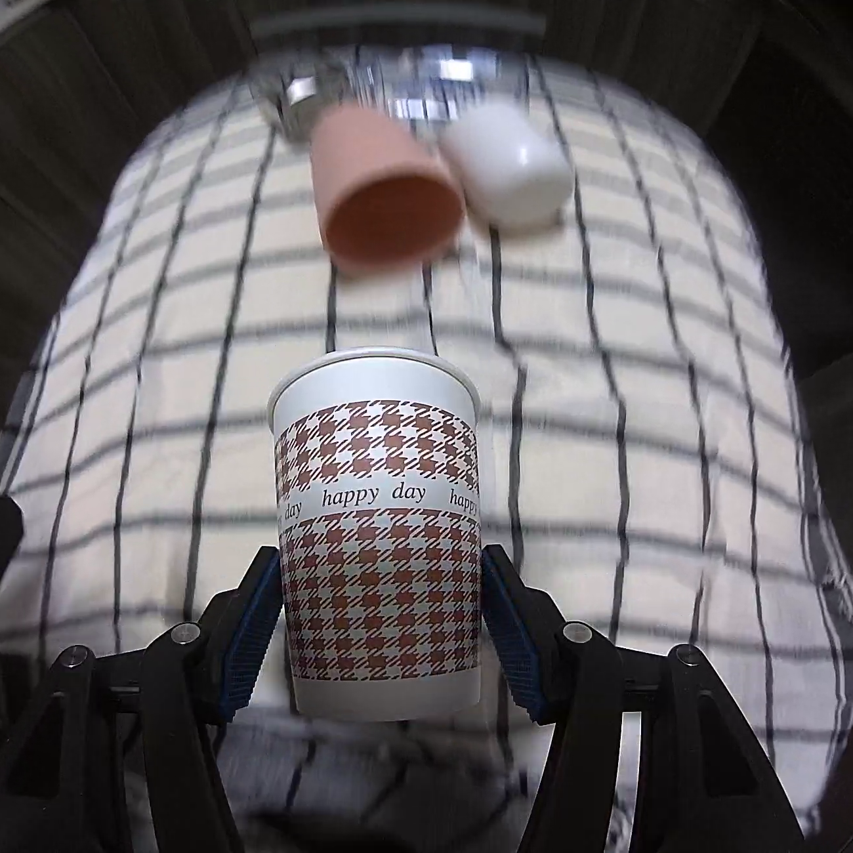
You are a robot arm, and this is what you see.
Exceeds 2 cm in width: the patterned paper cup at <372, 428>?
yes
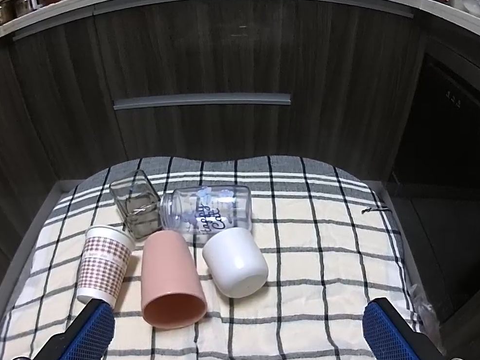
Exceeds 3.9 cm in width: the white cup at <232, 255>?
yes
